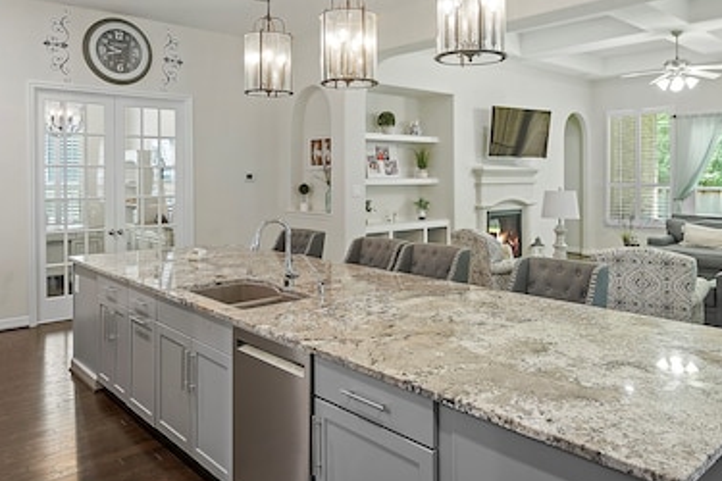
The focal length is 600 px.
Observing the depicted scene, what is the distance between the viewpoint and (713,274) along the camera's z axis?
6.38 metres

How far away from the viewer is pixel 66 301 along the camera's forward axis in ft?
18.8

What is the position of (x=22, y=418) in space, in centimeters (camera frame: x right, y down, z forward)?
(-187, 97, 349)

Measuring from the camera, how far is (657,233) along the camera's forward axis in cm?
879

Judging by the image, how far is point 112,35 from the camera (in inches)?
221

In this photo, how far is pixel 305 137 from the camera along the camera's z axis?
6688 millimetres

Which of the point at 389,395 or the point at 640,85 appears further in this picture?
the point at 640,85

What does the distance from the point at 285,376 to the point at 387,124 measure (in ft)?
16.6

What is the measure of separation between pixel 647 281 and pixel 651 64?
5.43 m

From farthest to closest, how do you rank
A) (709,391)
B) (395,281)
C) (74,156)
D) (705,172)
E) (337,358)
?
(705,172) > (74,156) > (395,281) > (337,358) > (709,391)

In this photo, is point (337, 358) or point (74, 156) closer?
point (337, 358)

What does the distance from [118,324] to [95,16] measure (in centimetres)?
347

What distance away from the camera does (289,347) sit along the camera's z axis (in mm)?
2120

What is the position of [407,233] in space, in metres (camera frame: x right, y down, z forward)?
(0.57, -0.10, 7.30)

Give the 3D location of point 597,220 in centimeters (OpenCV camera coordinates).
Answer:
(381, -34, 946)

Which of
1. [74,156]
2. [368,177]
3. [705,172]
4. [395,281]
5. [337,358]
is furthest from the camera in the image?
[705,172]

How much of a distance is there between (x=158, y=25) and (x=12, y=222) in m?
2.30

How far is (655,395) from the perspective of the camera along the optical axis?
5.00 ft

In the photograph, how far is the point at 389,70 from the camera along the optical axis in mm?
6410

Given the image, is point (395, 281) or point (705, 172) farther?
point (705, 172)

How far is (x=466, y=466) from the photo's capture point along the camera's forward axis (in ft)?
5.18

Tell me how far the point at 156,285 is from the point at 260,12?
11.3 ft

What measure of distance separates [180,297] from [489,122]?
18.9 ft
